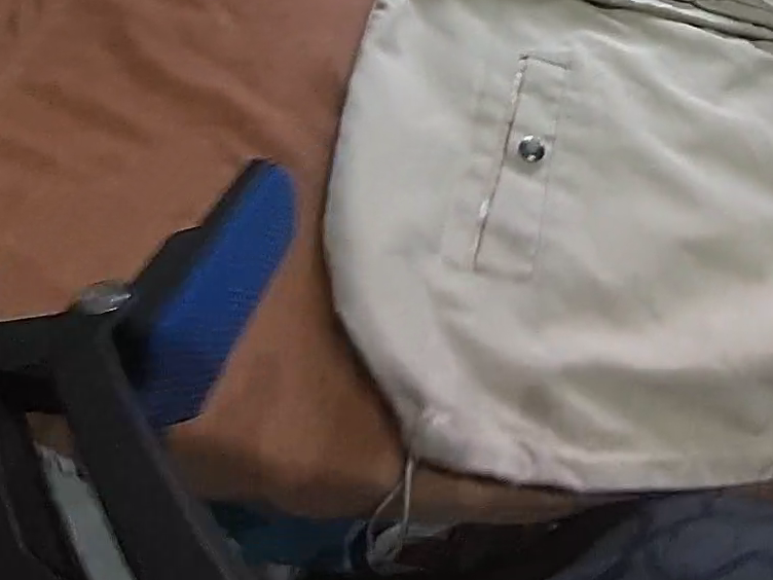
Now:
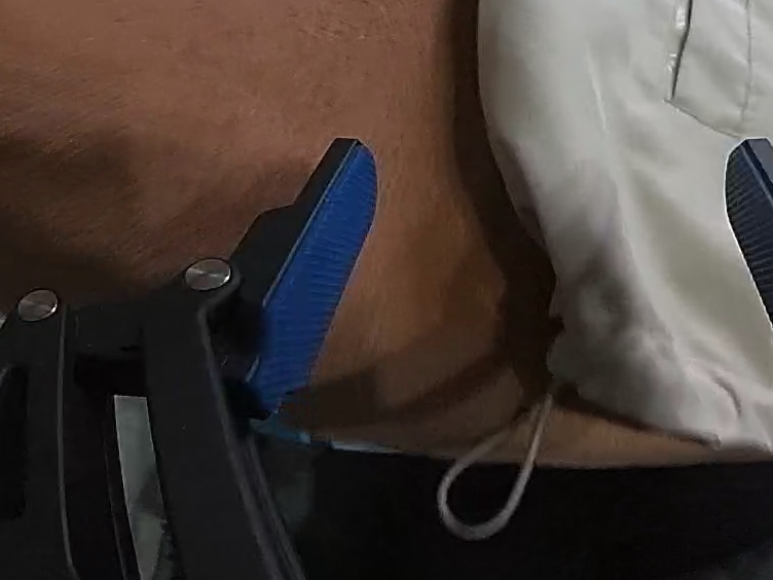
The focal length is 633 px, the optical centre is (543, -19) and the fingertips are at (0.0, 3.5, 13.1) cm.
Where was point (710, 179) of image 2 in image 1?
[512, 315]
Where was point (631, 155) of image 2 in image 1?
[442, 311]
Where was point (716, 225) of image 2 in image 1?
[516, 344]
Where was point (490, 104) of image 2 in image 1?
[336, 297]
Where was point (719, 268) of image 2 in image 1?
[519, 374]
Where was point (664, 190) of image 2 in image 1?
[468, 330]
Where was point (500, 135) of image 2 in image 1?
[343, 314]
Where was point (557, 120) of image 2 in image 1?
[371, 300]
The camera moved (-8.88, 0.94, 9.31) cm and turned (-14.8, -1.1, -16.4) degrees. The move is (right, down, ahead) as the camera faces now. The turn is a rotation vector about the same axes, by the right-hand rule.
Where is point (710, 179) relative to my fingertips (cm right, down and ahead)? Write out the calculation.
In image 1: (512, 315)
Lens distortion: too large to triangulate
Depth ~ 16.7 cm
Right of the camera ~ 4.7 cm
Down from the camera ~ 5.6 cm
Offset = (right, down, depth) - fingertips = (4.7, 5.6, 16.7) - (0.0, 3.5, 13.1) = (4.7, 2.1, 3.6) cm
Is that point where the fingertips would close? no
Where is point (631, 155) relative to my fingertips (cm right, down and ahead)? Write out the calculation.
In image 1: (442, 311)
Lens distortion: too large to triangulate
Depth ~ 15.4 cm
Right of the camera ~ 2.2 cm
Down from the camera ~ 4.4 cm
Offset = (right, down, depth) - fingertips = (2.2, 4.4, 15.4) - (0.0, 3.5, 13.1) = (2.2, 0.9, 2.3) cm
Is that point where the fingertips would close? no
